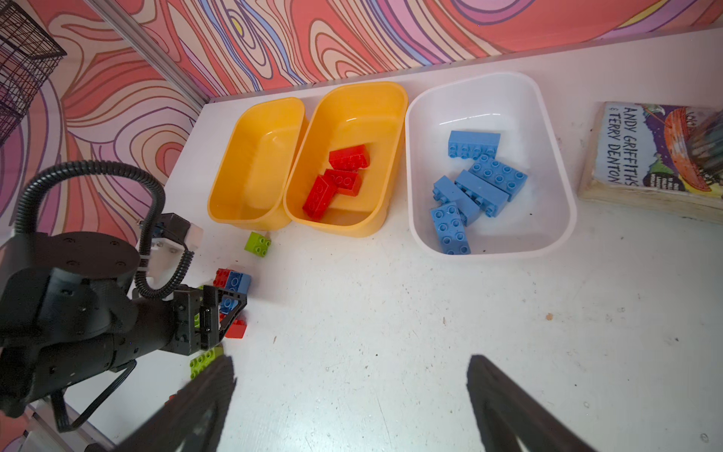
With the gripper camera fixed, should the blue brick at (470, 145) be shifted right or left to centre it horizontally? Left.
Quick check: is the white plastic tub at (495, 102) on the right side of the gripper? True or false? True.
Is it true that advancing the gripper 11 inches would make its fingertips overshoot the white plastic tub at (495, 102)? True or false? False.
